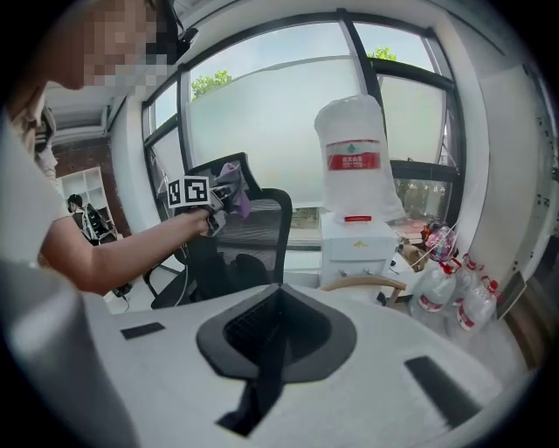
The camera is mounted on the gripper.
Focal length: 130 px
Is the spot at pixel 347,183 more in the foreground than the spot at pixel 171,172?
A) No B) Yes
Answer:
B
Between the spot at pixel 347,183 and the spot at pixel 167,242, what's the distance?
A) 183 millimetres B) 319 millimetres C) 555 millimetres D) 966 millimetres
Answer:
C
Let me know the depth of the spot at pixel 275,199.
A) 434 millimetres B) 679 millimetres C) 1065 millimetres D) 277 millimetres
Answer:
A
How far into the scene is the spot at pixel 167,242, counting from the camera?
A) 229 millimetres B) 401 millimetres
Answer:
A
